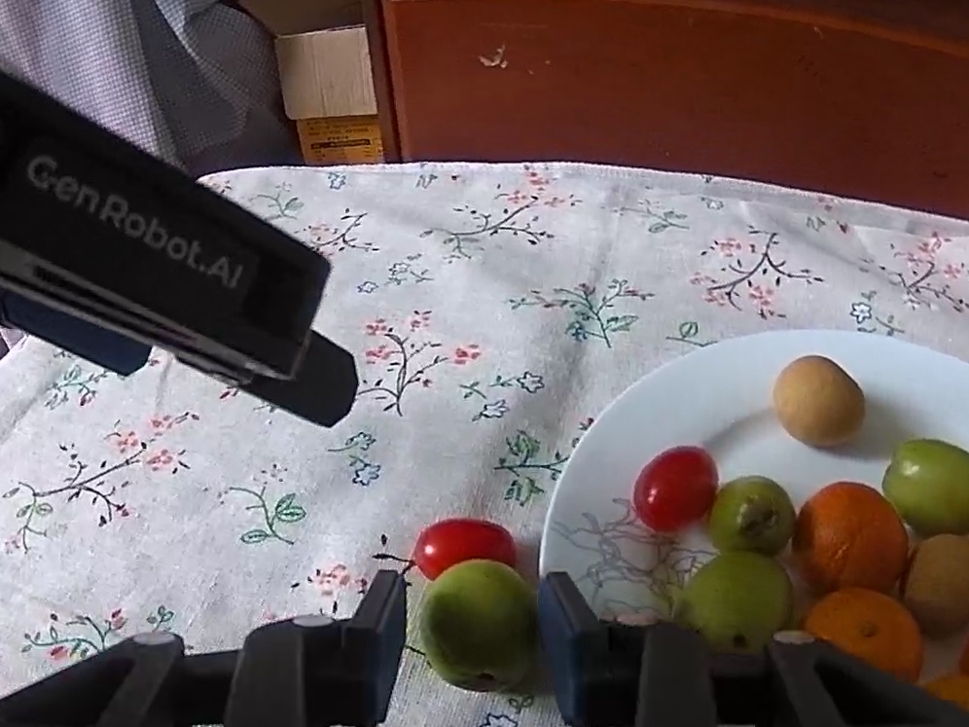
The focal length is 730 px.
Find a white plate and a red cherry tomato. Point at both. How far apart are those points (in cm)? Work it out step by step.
White plate: at (709, 394), depth ≈ 23.2 cm
Red cherry tomato: at (677, 487), depth ≈ 18.8 cm
Offset in the image plane ≈ 3.6 cm
Depth offset = 23.2 - 18.8 = 4.4 cm
Distance = √(offset in the image plane² + depth offset²) = √(3.6² + 4.4²) = 5.7 cm
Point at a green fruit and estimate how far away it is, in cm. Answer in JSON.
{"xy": [937, 487], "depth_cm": 17.5}
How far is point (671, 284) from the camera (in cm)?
29.8
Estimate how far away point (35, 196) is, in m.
0.075
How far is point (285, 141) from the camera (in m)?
0.570
